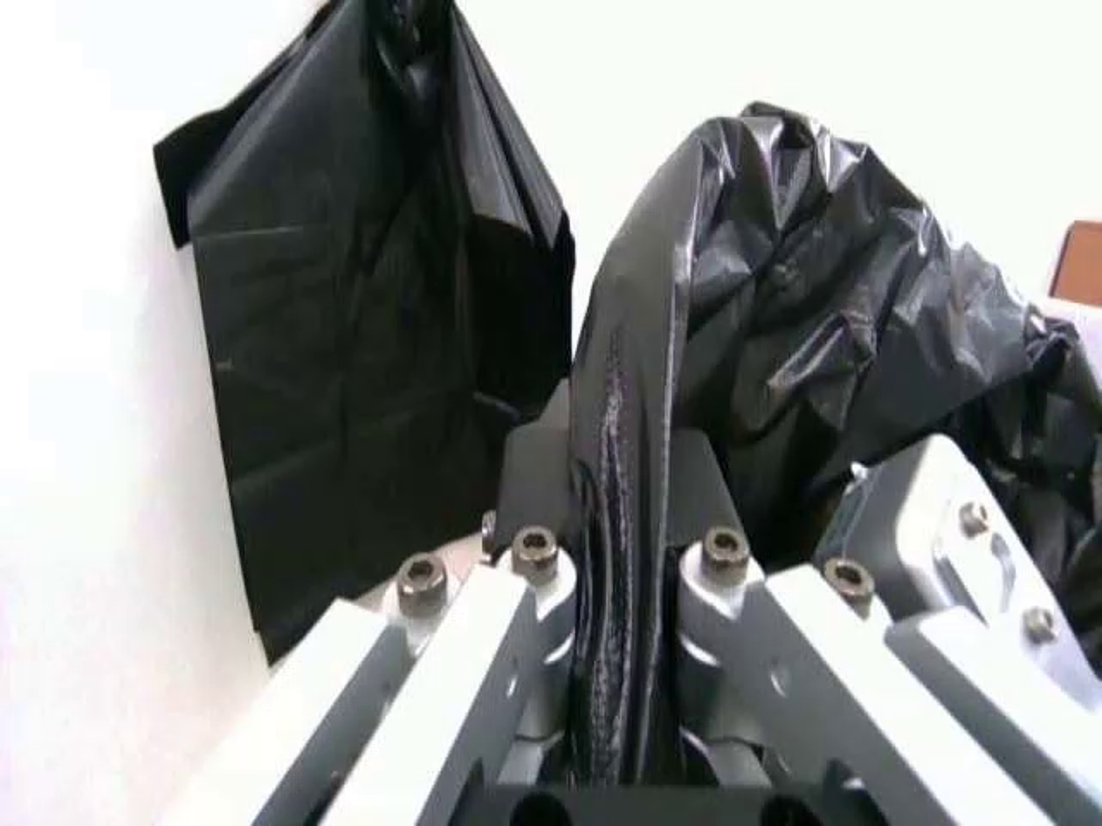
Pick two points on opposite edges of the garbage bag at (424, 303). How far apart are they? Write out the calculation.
Actual span: about 24.7 cm
Endpoints: (209, 350), (570, 273)
Span in pixels = sqrt((570 - 209)^2 + (350 - 273)^2) = 369 px
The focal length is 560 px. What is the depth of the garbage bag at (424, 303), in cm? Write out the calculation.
Distance = focal length * actual span / span in pixels = 560 * 24.7 / 369 = 37.5 cm
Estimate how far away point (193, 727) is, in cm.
44.4
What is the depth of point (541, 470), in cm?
11.7
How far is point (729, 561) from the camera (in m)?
0.09
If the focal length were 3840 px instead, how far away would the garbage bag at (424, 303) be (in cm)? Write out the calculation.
Distance = focal length * actual span / span in pixels = 3840 * 24.7 / 369 = 257.0 cm
